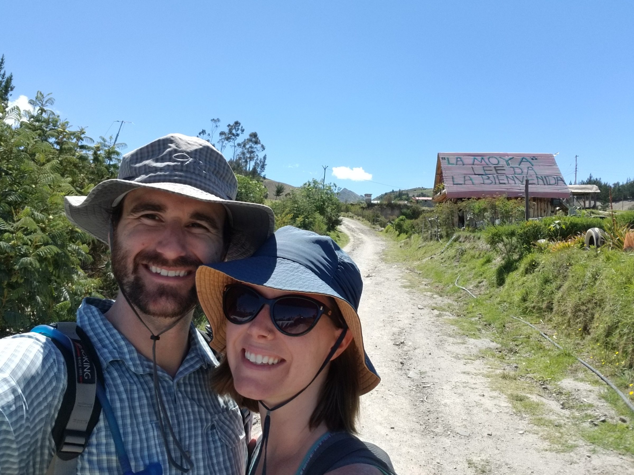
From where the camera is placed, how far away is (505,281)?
10930 millimetres

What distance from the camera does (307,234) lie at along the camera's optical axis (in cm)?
174

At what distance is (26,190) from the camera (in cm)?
388

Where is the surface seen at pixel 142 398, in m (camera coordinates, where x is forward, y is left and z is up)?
(1.45, 0.58, -0.53)

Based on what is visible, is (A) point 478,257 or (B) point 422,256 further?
(B) point 422,256

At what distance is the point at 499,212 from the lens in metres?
17.1

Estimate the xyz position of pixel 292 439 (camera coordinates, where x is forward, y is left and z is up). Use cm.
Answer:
(165, 9, -76)

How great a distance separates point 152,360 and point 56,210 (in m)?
2.94

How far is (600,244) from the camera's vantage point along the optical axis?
9.01 m

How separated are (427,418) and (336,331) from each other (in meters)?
4.12

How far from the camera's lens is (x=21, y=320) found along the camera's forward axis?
3266 millimetres

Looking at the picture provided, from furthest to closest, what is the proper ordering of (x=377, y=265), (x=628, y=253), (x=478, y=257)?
(x=377, y=265) > (x=478, y=257) > (x=628, y=253)

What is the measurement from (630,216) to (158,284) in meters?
13.8

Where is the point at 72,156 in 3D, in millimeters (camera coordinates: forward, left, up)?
(6168, 3429, 1137)

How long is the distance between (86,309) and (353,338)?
1003 millimetres

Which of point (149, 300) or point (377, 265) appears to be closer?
point (149, 300)

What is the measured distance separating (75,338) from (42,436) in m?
0.30

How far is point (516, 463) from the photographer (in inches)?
167

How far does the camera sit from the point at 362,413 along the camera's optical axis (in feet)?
17.0

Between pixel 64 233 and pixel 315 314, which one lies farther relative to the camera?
pixel 64 233

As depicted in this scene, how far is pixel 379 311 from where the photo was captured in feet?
33.4

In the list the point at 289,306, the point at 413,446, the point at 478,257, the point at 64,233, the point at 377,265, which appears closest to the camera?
the point at 289,306

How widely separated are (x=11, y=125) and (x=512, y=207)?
15.9 metres
